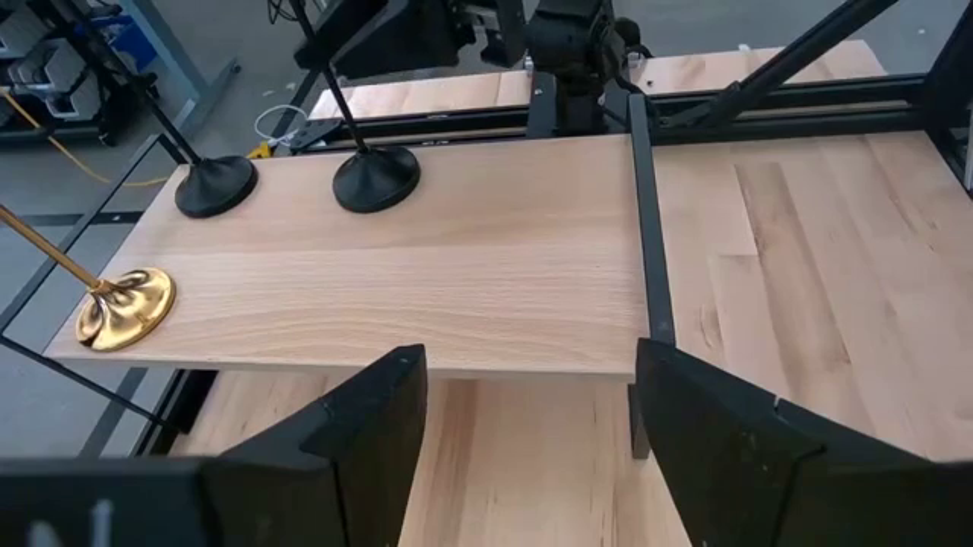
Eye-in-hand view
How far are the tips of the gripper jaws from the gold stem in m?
0.336

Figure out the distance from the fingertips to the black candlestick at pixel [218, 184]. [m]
0.378

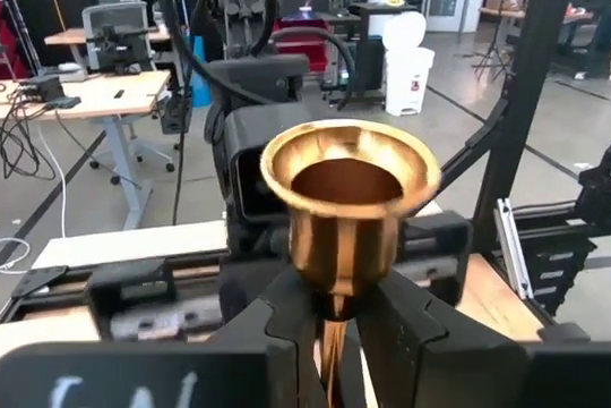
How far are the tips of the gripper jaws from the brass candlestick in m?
0.035

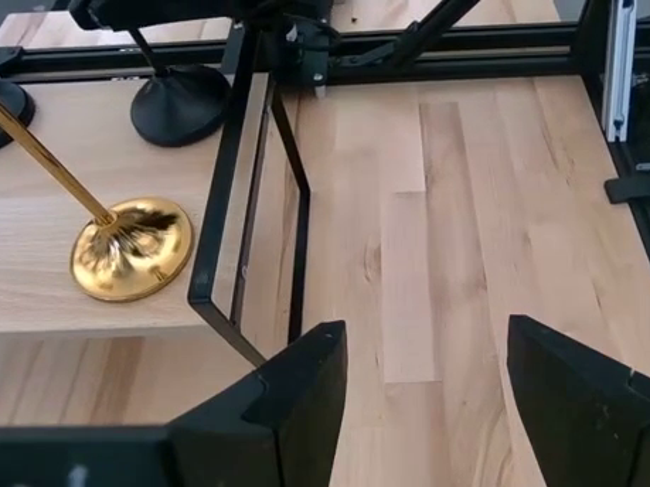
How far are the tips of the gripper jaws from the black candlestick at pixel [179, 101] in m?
0.273

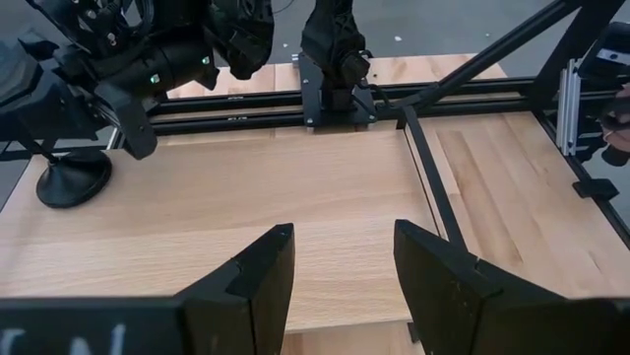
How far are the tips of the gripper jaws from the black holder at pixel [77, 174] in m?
0.310

